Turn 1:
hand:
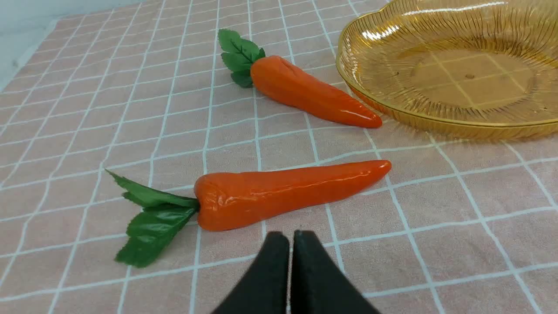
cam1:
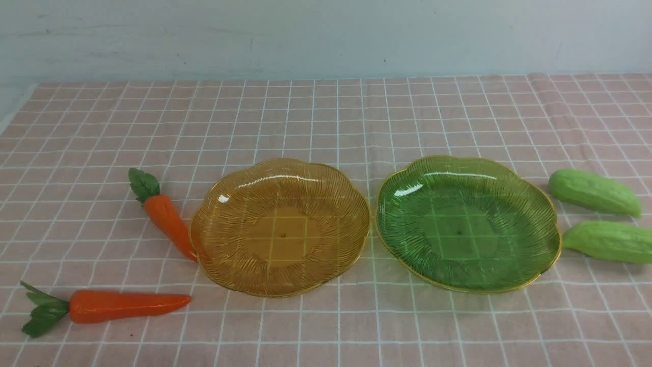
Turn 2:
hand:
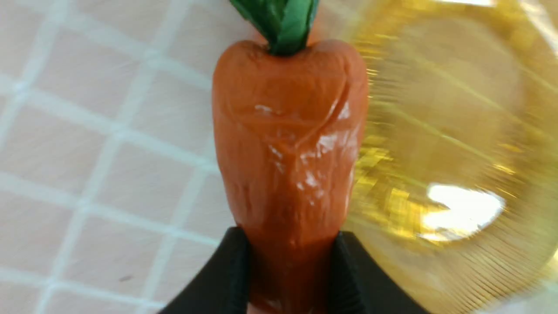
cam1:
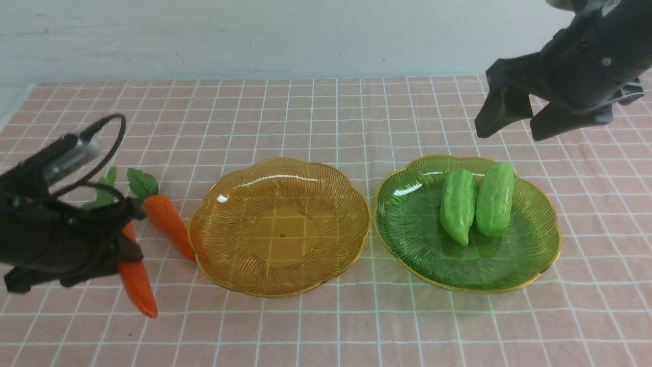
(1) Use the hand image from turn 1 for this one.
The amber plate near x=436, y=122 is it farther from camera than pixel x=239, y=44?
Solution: No.
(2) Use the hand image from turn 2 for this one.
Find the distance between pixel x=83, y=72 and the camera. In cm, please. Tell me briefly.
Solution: From the lens, pixel x=83, y=72 is about 18.3 centimetres away.
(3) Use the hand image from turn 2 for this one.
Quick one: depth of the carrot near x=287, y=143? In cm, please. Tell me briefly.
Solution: The carrot near x=287, y=143 sits 9.1 centimetres from the camera.
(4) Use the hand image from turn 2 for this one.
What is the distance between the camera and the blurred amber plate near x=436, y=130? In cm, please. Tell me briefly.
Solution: Looking through the camera, the blurred amber plate near x=436, y=130 is about 26.2 centimetres away.
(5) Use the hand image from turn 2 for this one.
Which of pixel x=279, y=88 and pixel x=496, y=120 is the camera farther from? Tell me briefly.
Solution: Given pixel x=279, y=88 and pixel x=496, y=120, the farther one from the lens is pixel x=496, y=120.
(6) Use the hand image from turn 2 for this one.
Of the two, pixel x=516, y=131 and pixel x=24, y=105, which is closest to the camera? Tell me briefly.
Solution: Pixel x=516, y=131 and pixel x=24, y=105 differ in depth, and the closer of them is pixel x=24, y=105.
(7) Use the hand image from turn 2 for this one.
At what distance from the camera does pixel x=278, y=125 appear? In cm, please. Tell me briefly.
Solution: The depth of pixel x=278, y=125 is 9.3 centimetres.
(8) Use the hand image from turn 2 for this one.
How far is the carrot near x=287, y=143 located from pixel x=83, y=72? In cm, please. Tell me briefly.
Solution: distance from the carrot near x=287, y=143 to pixel x=83, y=72 is roughly 13.6 centimetres
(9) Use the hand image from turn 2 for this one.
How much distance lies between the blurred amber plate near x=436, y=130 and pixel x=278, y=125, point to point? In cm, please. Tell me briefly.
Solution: The straight-line distance between the blurred amber plate near x=436, y=130 and pixel x=278, y=125 is 19.8 centimetres.
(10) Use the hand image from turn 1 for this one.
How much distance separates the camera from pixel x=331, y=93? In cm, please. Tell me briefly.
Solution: The z-distance from the camera to pixel x=331, y=93 is 34.7 centimetres.
